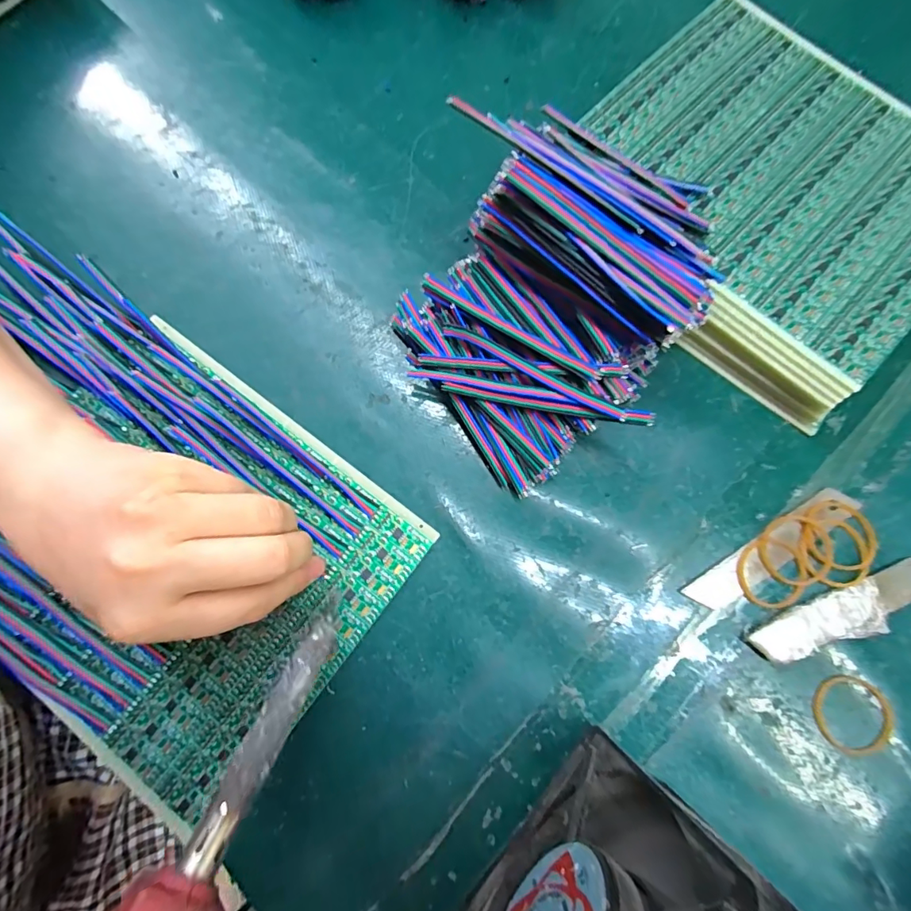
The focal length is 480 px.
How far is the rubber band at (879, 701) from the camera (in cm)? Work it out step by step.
Edge pixels: (812, 715), (894, 715)
True span ≈ 3.7 cm
Span in pixels = 894 - 812 = 82 px
Depth = focal length · true span / span in pixels = 480 · 3.7 / 82 = 21.7 cm
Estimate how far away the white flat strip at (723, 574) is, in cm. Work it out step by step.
Edge pixels: (697, 603), (848, 495)
True span ≈ 8.9 cm
Span in pixels = √((848 - 697)² + (603 - 495)²) = 186 px
Depth = focal length · true span / span in pixels = 480 · 8.9 / 186 = 23.0 cm
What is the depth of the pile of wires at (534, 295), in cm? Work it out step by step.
Edge pixels: (594, 134), (504, 489)
True span ≈ 16.9 cm
Span in pixels = √((594 - 504)² + (489 - 134)²) = 366 px
Depth = focal length · true span / span in pixels = 480 · 16.9 / 366 = 22.2 cm
